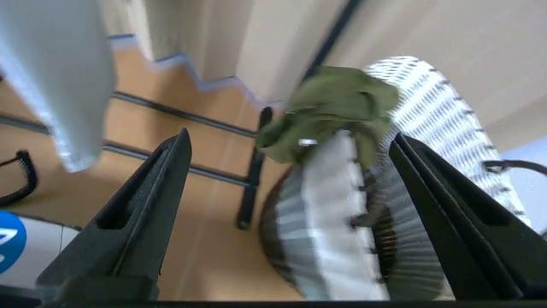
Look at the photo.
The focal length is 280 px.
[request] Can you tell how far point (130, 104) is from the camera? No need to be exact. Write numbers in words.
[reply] Seventy-nine centimetres.
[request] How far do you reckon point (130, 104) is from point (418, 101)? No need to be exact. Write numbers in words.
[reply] Seventy-six centimetres.
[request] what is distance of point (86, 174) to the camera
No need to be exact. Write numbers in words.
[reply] Seventy-one centimetres.
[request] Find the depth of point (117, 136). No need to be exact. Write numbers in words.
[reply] Seventy-six centimetres.
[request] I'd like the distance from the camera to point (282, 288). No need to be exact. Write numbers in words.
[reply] Seventy-five centimetres.
